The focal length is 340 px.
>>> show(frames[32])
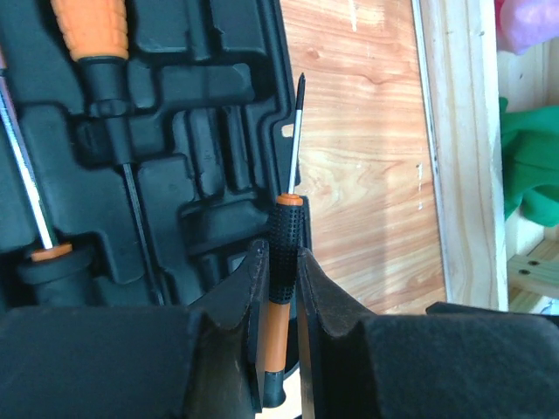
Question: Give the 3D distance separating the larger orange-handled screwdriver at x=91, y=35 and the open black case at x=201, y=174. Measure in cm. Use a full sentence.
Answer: The direct distance between the larger orange-handled screwdriver at x=91, y=35 and the open black case at x=201, y=174 works out to 6.9 centimeters.

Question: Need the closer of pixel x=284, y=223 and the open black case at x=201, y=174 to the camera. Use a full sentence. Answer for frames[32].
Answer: In the comparison between pixel x=284, y=223 and the open black case at x=201, y=174, the closer to the camera is pixel x=284, y=223.

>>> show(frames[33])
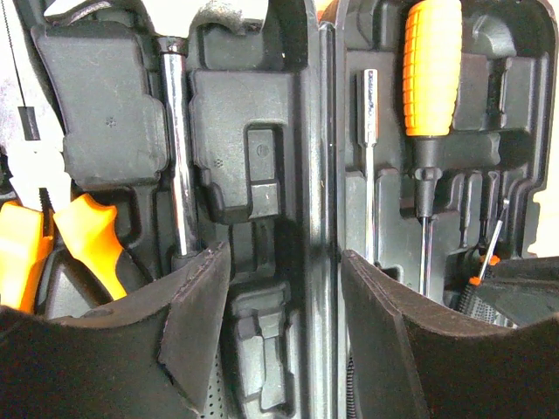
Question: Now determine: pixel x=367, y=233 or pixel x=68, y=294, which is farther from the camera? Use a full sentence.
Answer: Of the pair pixel x=367, y=233 and pixel x=68, y=294, the one farther out is pixel x=367, y=233.

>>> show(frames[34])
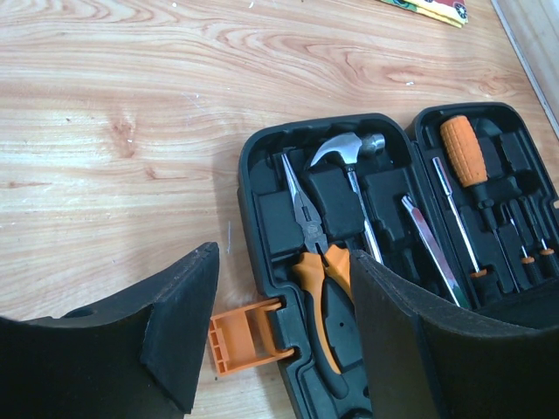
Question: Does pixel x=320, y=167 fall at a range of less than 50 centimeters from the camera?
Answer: yes

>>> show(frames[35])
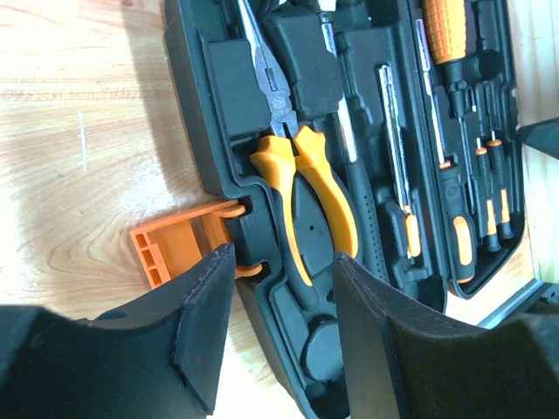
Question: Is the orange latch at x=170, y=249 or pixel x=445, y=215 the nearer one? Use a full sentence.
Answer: Of the orange latch at x=170, y=249 and pixel x=445, y=215, the camera is closer to the orange latch at x=170, y=249.

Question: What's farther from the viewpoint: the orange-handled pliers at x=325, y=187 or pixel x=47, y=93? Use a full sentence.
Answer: Ranking the orange-handled pliers at x=325, y=187 and pixel x=47, y=93 by depth, the farther comes out as the orange-handled pliers at x=325, y=187.

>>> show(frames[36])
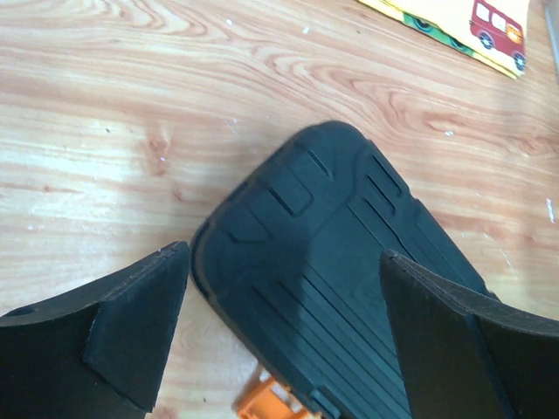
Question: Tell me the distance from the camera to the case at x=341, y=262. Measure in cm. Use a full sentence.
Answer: The case at x=341, y=262 lies at roughly 19.5 centimeters from the camera.

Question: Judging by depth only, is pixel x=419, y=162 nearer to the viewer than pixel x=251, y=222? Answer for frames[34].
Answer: no

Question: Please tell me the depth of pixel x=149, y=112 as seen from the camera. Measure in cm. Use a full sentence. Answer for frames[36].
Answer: Relative to the camera, pixel x=149, y=112 sits at a depth of 23.1 centimeters.

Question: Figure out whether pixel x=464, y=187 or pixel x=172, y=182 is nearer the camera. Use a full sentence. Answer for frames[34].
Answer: When pixel x=172, y=182 and pixel x=464, y=187 are compared by distance to the camera, the closer is pixel x=172, y=182.

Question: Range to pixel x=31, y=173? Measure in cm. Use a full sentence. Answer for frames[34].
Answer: Seen from the camera, pixel x=31, y=173 lies at a depth of 20.1 centimeters.

